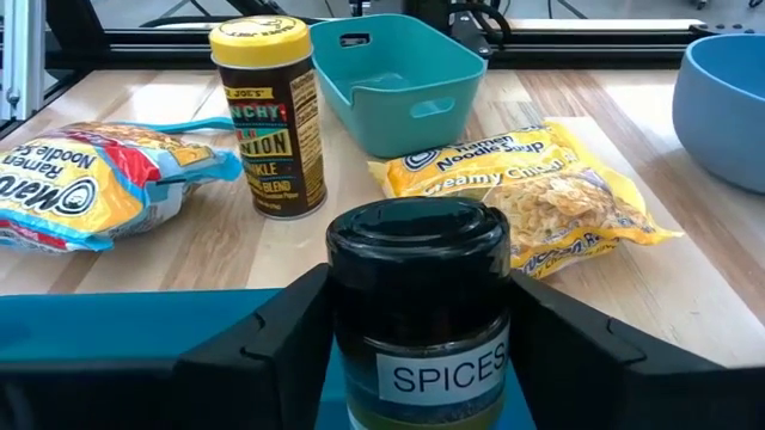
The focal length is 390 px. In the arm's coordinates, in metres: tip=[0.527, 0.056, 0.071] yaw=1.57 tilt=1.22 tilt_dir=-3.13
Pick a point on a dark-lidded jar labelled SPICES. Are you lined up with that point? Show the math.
Dark-lidded jar labelled SPICES: pixel (417, 317)
Spot straight below the gripper: (419, 282)
Error right in the image ≈ -0.003 m
Error up in the image ≈ -0.024 m
Image right, in the arm's axes = (cos(yaw), sin(yaw)) = (cos(1.57), sin(1.57)) = (0.001, 1.000)
Image up, in the arm's axes = (-sin(yaw), cos(yaw)) = (-1.000, 0.001)
Move = error right · image right + error up · image up = -0.003 · (0.001, 1.000) + (-0.024) · (-1.000, 0.001) = (0.024, -0.003) m
New position = tip + move = (0.527, 0.056) + (0.024, -0.003) = (0.551, 0.053) m
Distance to move = √(0.024² + (-0.003)²) = 0.024 m
Lined up (within 0.02 m)? 0.024 ≥ 0.02, so no
